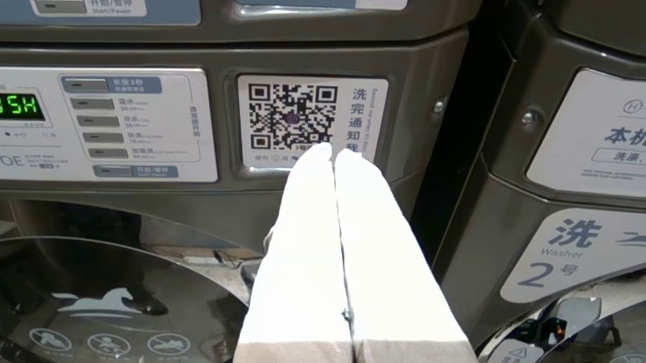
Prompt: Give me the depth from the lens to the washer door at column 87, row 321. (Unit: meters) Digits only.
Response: 0.590

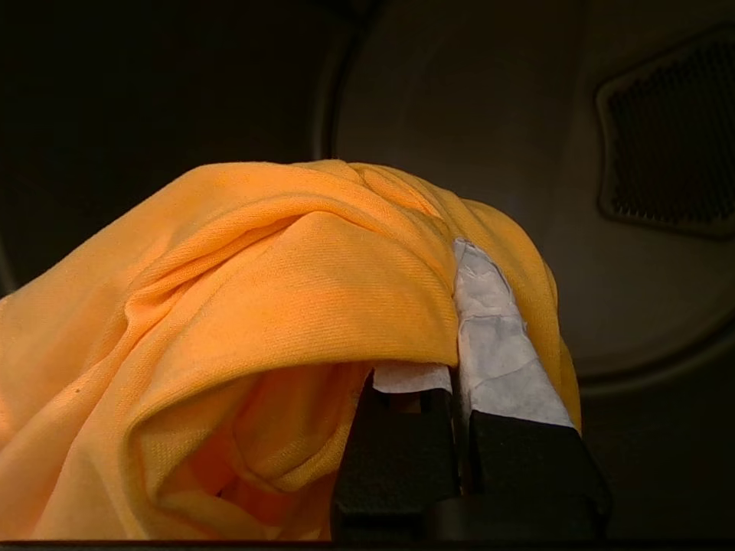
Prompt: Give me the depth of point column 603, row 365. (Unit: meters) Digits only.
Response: 0.670

